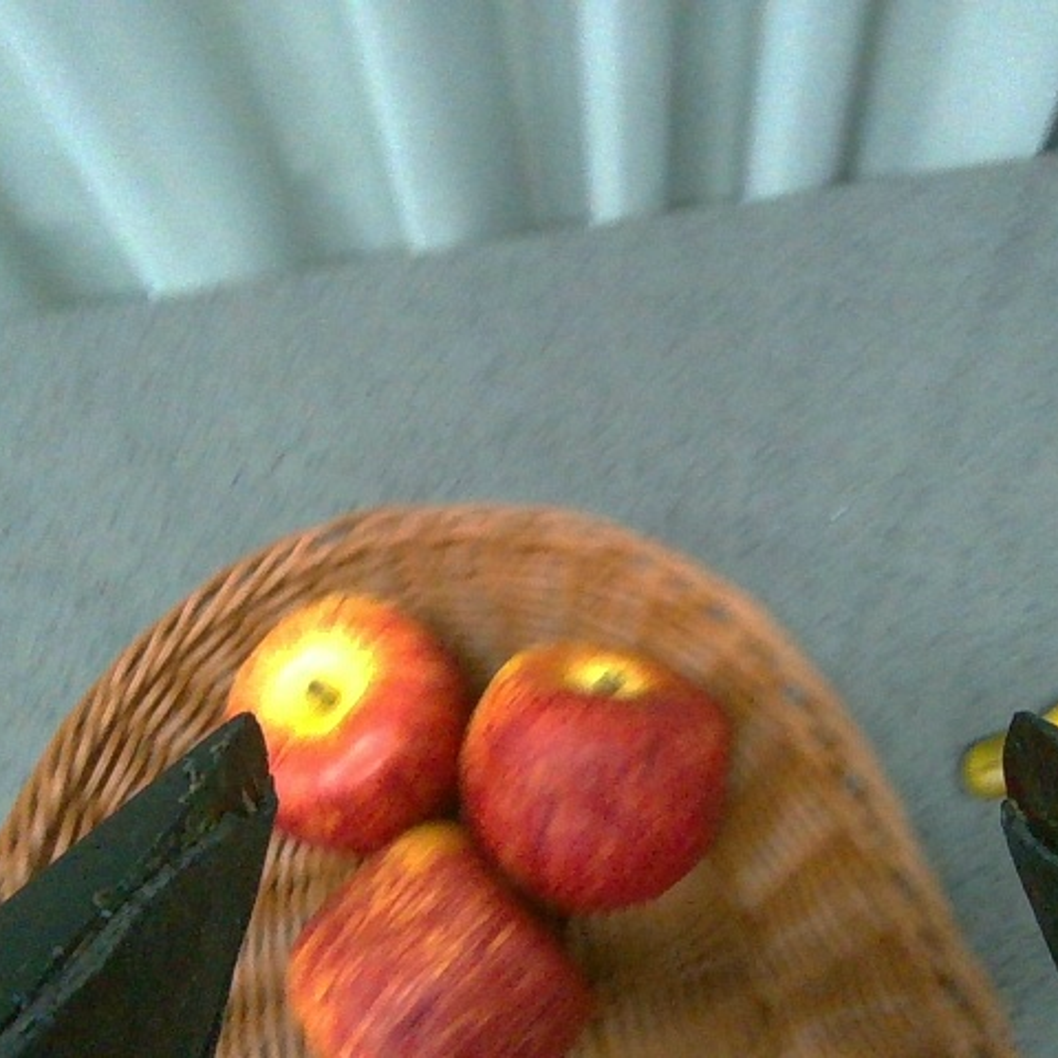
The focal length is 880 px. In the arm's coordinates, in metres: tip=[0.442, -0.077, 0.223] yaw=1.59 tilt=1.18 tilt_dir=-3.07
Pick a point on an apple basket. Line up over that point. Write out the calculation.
Apple basket: pixel (807, 942)
Spot straight below the gripper: (640, 1002)
Offset right in the image ≈ 0.044 m
Offset up in the image ≈ 0.010 m
Image right, in the arm's axes = (cos(yaw), sin(yaw)) = (cos(1.59), sin(1.59)) = (-0.019, 1.000)
Image up, in the arm's axes = (-sin(yaw), cos(yaw)) = (-1.000, -0.019)
Move = offset right × image right + offset up × image up = 0.044 × (-0.019, 1.000) + 0.010 × (-1.000, -0.019) = (-0.011, 0.044) m
New position = tip + move = (0.442, -0.077) + (-0.011, 0.044) = (0.431, -0.033) m
Length of the move = √((-0.011)² + 0.044²) = 0.045 m
Lined up before moving (within 0.02 m)? 0.045 ≥ 0.02, so no
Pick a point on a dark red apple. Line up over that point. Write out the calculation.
Dark red apple: pixel (596, 754)
Spot straight below the gripper: (640, 1002)
Offset right in the image ≈ -0.007 m
Offset up in the image ≈ 0.039 m
Image right, in the arm's axes = (cos(yaw), sin(yaw)) = (cos(1.59), sin(1.59)) = (-0.019, 1.000)
Image up, in the arm's axes = (-sin(yaw), cos(yaw)) = (-1.000, -0.019)
Move = offset right × image right + offset up × image up = -0.007 × (-0.019, 1.000) + 0.039 × (-1.000, -0.019) = (-0.039, -0.008) m
New position = tip + move = (0.442, -0.077) + (-0.039, -0.008) = (0.403, -0.085) m
Length of the move = √((-0.039)² + (-0.008)²) = 0.040 m
Lined up before moving (within 0.02 m)? 0.040 ≥ 0.02, so no
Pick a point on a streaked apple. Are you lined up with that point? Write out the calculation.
Streaked apple: pixel (424, 959)
Spot straight below the gripper: (640, 1002)
Offset right in the image ≈ -0.047 m
Offset up in the image ≈ -0.003 m
Image right, in the arm's axes = (cos(yaw), sin(yaw)) = (cos(1.59), sin(1.59)) = (-0.019, 1.000)
Image up, in the arm's axes = (-sin(yaw), cos(yaw)) = (-1.000, -0.019)
Move = offset right × image right + offset up × image up = -0.047 × (-0.019, 1.000) + (-0.003) × (-1.000, -0.019) = (0.004, -0.047) m
New position = tip + move = (0.442, -0.077) + (0.004, -0.047) = (0.446, -0.124) m
Length of the move = √(0.004² + (-0.047)²) = 0.047 m
Lined up (within 0.02 m)? 0.047 ≥ 0.02, so no
